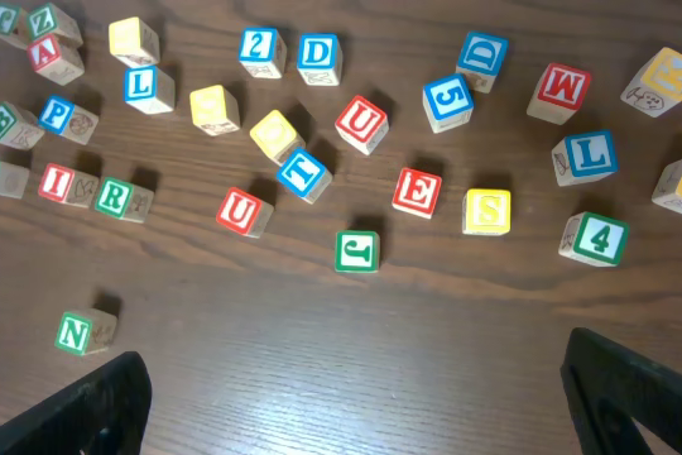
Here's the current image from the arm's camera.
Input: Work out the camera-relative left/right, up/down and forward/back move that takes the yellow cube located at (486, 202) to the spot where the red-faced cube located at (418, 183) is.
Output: 4.7 cm left, then 1.4 cm up, then 0.9 cm forward
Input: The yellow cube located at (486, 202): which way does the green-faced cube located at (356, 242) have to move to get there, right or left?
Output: Right
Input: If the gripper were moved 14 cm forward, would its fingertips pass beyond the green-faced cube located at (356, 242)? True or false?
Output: False
